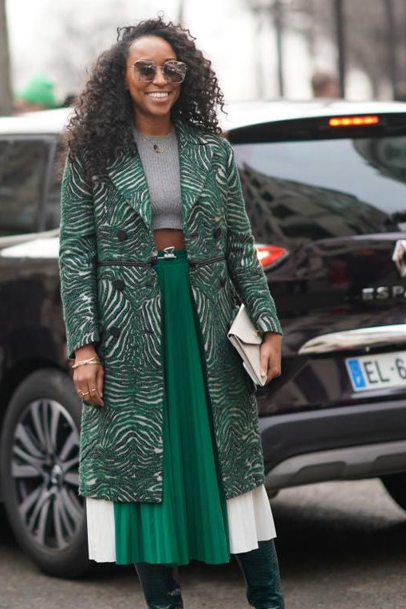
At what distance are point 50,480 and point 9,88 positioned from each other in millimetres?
10857

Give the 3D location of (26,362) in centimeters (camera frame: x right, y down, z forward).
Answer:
(-69, 23, 800)

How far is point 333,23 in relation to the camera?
222 ft

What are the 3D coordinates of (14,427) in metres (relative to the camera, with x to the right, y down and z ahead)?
(-0.74, 0.48, 8.01)

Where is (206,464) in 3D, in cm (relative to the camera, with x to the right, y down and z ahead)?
(1, 44, 559)

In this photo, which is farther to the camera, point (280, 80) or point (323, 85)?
point (280, 80)

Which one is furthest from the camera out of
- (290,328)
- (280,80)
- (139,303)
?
(280,80)

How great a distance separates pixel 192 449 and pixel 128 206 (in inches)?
27.2

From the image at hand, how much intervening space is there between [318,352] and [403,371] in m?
0.38

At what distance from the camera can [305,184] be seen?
24.3 feet

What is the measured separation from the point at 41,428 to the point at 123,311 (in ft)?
7.60

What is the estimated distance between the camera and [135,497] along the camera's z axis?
5552mm

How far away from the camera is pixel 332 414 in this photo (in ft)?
23.6

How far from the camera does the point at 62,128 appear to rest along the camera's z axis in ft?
26.7

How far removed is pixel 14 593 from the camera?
762 centimetres

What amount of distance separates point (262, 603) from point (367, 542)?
2.66 m

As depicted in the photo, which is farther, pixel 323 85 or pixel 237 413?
pixel 323 85

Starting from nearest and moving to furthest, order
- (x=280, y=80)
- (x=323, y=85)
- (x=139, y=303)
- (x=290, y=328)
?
(x=139, y=303) < (x=290, y=328) < (x=323, y=85) < (x=280, y=80)

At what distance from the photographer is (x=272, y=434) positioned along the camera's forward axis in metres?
7.05

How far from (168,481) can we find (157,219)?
724 mm

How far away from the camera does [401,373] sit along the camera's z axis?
7.39 m

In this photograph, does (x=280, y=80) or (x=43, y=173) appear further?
(x=280, y=80)

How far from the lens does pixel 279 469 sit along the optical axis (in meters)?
7.09
